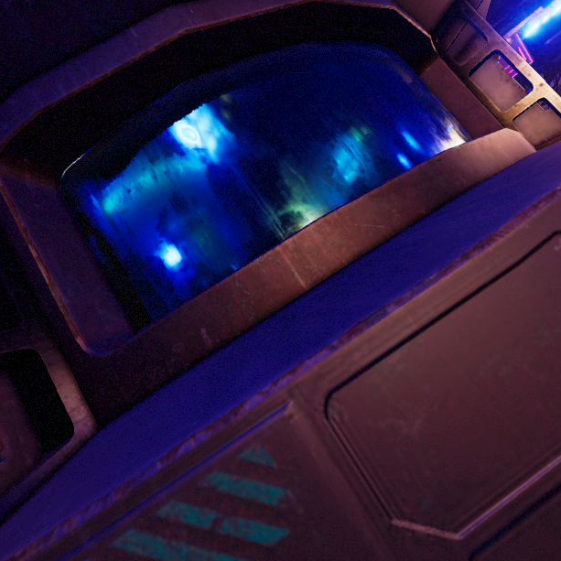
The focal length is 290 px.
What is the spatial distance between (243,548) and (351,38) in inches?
96.6

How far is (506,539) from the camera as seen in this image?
0.44m

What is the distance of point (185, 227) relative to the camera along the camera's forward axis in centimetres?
135

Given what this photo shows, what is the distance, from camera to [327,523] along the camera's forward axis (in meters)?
0.44

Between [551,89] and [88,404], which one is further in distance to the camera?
[551,89]

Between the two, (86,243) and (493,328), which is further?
(86,243)

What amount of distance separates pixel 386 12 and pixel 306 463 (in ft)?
8.13

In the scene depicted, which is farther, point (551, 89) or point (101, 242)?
point (551, 89)

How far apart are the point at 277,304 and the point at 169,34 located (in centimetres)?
126

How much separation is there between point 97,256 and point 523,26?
7.86 meters

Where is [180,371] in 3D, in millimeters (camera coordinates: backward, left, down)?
(-999, 343, 312)

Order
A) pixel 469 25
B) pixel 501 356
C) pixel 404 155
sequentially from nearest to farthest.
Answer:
pixel 501 356, pixel 404 155, pixel 469 25

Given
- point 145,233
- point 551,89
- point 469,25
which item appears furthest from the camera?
point 469,25

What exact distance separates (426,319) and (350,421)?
21cm

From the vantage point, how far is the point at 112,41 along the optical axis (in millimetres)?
1264

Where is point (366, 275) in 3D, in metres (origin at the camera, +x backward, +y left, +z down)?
(-0.77, -0.23, -0.01)

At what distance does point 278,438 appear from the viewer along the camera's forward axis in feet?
1.53

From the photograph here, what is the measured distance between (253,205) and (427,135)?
1.16 m

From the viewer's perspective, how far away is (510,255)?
517 mm

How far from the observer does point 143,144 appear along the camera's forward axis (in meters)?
1.43

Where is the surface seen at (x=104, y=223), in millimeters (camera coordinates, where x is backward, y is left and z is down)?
(-1422, 859, -276)

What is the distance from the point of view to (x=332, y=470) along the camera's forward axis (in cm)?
46

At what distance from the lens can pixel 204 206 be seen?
1352 millimetres
